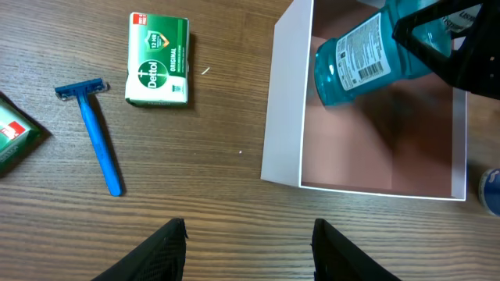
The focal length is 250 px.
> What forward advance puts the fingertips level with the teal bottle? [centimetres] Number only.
18.1
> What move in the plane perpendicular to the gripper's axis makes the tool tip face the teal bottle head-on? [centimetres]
10.9 to the right and 3.4 up
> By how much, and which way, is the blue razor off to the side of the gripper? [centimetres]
15.9 to the left
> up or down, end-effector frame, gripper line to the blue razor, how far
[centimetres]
1.2 up
